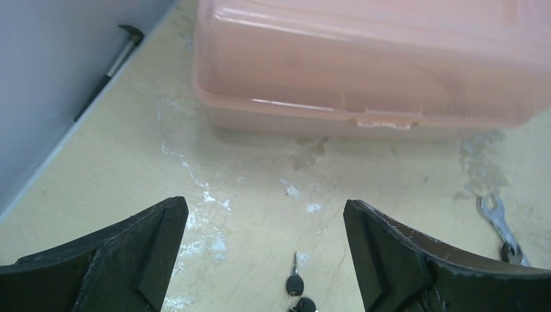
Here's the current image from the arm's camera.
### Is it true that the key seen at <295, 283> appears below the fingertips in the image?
yes

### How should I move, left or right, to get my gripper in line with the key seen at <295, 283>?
right

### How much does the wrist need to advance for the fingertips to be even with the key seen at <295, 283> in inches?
1.4

